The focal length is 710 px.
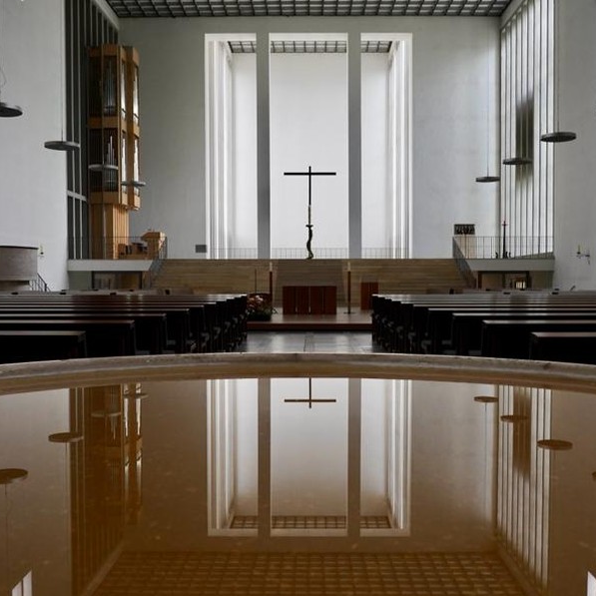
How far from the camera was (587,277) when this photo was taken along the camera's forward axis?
1649 centimetres

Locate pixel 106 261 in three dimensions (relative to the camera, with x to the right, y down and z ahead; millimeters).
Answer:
(-5294, -1017, 19614)

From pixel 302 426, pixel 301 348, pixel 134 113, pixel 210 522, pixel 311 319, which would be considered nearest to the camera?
pixel 210 522

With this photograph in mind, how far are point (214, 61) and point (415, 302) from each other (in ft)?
64.2

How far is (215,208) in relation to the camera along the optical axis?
25.1m

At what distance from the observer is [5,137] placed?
1530 centimetres

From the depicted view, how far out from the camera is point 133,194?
74.8 feet

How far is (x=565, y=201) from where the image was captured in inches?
709

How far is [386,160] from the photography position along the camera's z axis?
93.9 ft

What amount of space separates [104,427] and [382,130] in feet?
94.5

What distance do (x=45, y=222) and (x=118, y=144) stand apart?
4.55m

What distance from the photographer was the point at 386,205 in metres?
28.5

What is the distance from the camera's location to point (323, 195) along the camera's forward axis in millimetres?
28380

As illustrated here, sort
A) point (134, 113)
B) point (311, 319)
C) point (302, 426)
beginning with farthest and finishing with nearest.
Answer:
point (134, 113) → point (311, 319) → point (302, 426)

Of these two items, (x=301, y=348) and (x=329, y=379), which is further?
(x=301, y=348)

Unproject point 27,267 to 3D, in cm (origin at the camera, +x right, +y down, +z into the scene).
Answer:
(-544, -62, 1430)

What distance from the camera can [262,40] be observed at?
2410cm

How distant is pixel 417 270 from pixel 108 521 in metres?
20.1

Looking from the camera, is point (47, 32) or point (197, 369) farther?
point (47, 32)

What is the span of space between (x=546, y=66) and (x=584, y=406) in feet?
67.7

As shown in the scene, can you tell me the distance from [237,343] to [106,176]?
12.9 m

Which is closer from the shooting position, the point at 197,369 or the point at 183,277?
the point at 197,369

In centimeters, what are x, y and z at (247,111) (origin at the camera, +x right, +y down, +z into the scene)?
(-206, -756, 2885)
